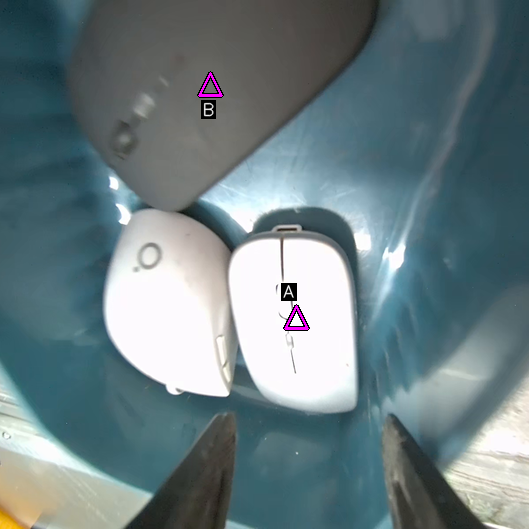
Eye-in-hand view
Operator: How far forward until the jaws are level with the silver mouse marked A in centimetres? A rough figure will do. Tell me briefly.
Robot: Looks like 4 cm.
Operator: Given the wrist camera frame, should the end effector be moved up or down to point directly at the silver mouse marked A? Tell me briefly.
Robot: Up, in the camera frame.
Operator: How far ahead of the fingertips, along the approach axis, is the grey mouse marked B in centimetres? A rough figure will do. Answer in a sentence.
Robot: It's 4 cm.
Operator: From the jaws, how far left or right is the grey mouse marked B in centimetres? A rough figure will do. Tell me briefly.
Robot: Probably 3 cm to the left.
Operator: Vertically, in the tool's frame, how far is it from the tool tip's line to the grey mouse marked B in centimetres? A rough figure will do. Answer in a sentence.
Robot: You need 9 cm up.
